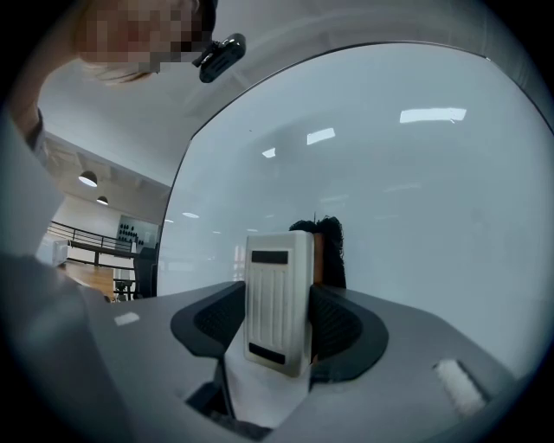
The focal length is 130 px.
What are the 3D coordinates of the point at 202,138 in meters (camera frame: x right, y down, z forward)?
(-0.262, -0.284, 0.376)

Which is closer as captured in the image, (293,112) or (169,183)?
(293,112)

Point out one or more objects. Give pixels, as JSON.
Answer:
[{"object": "eraser", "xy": [279, 294]}, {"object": "board", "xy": [415, 198]}]

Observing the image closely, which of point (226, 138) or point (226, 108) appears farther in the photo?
point (226, 108)

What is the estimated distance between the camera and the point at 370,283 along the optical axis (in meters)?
0.09

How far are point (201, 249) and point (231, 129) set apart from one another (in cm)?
28.6

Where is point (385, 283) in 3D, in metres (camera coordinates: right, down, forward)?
(0.085, 0.050, 0.081)

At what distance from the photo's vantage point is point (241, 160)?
20.9 centimetres

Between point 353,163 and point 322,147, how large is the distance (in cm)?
4.3

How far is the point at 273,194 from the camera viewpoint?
156mm

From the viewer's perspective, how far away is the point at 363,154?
0.11m

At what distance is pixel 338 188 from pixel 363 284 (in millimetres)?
89

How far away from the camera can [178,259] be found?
26.2 centimetres

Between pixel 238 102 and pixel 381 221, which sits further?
pixel 238 102

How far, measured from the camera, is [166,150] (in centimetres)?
212.9

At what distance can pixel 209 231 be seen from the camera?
209 mm

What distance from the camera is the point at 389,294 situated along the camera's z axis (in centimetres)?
7.6

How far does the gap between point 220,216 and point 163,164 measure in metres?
3.32
